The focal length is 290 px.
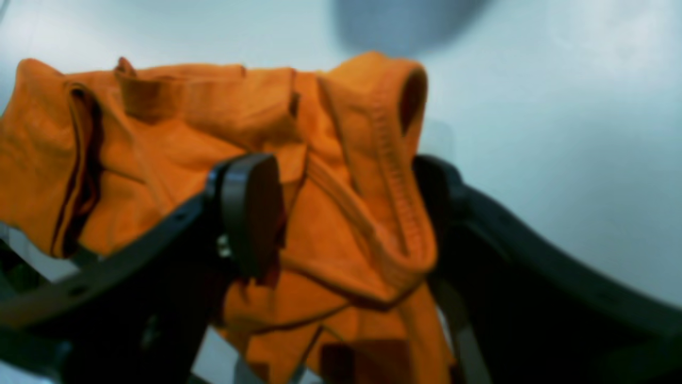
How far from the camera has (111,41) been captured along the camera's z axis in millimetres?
220

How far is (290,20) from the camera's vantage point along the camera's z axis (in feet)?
0.489

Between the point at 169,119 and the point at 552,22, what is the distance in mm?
168

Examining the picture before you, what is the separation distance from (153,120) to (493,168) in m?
0.158

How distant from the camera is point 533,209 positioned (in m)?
0.104

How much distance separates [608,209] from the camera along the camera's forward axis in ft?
0.311

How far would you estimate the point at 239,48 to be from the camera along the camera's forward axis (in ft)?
0.537

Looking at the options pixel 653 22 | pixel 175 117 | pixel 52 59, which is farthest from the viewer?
pixel 52 59

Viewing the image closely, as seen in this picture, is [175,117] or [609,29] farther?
[175,117]

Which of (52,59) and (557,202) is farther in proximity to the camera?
(52,59)

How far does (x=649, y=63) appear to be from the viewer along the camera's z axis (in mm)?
90

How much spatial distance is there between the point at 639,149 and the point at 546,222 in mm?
35

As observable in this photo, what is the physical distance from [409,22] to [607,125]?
0.081m

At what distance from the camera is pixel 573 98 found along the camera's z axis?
98 mm

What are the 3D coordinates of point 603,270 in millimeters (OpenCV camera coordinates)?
(87, 26, 96)

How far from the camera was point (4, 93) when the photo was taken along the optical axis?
322 millimetres

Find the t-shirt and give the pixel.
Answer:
(384, 160)

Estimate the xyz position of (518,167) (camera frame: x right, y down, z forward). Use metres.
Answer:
(0.064, -0.009, 0.105)
